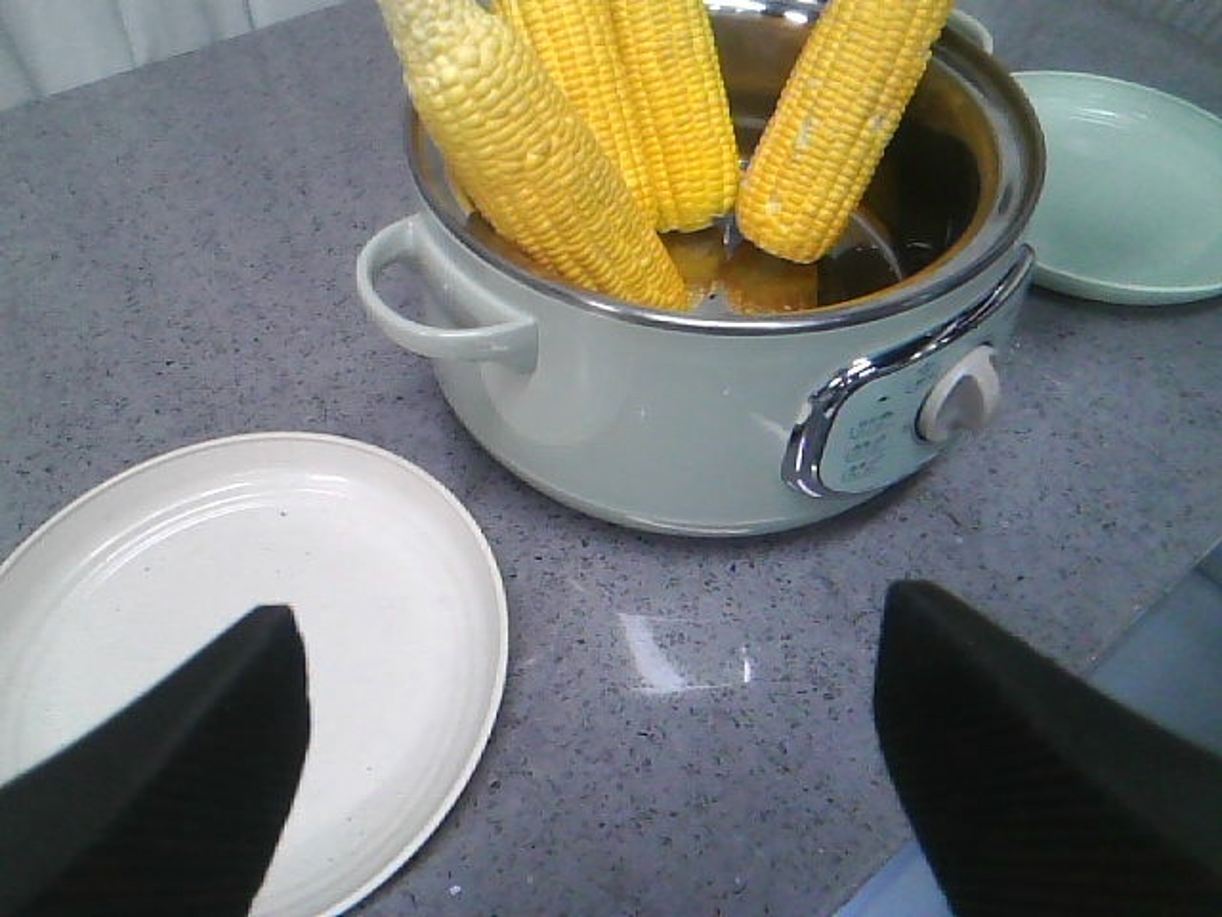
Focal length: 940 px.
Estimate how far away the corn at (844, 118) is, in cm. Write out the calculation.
True span ≈ 4.8 cm
Edge pixels: (783, 89), (888, 139)
Apparent span = √((888 - 783)² + (139 - 89)²) = 116 px
Distance from the camera = focal length × true span / apparent span = 940 × 4.8 / 116 = 38.9 cm
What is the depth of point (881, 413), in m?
0.318
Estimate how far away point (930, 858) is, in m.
0.108
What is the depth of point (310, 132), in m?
0.591
